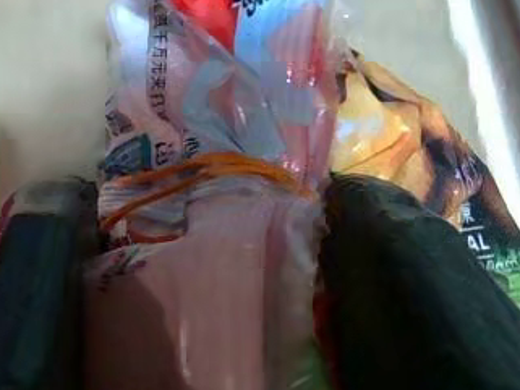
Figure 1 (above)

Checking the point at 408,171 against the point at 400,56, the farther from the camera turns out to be the point at 400,56.
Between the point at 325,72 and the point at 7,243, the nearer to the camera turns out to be the point at 7,243.
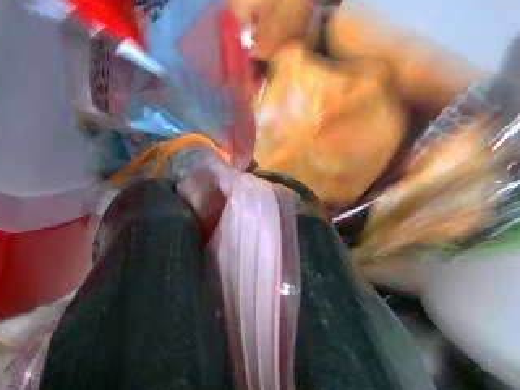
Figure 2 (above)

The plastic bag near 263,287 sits 70 millimeters from the camera.
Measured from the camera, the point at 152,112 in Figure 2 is 105 millimeters away.
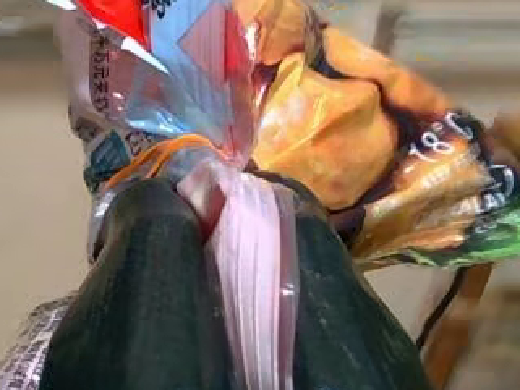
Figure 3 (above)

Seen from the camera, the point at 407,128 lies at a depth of 124 millimeters.
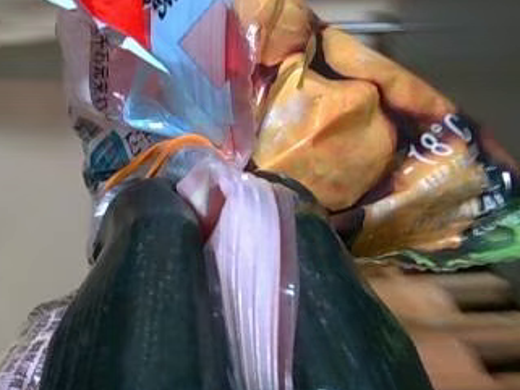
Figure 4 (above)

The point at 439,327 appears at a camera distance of 357 millimeters.
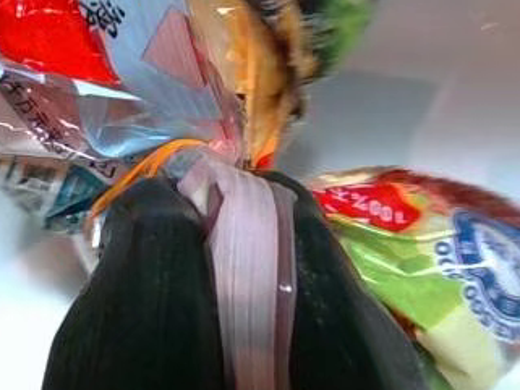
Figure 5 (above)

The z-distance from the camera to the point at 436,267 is 109 millimeters.
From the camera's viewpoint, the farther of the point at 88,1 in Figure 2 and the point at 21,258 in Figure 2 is the point at 21,258 in Figure 2.
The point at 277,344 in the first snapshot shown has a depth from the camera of 70 millimeters.
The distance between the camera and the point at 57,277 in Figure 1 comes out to 65 millimeters.
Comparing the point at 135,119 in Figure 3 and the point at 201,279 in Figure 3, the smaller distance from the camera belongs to the point at 201,279 in Figure 3.
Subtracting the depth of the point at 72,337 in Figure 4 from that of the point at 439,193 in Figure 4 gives 49 millimeters.
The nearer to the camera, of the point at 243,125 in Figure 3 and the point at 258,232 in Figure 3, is the point at 258,232 in Figure 3.
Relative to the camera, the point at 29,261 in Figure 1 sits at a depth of 66 millimeters.
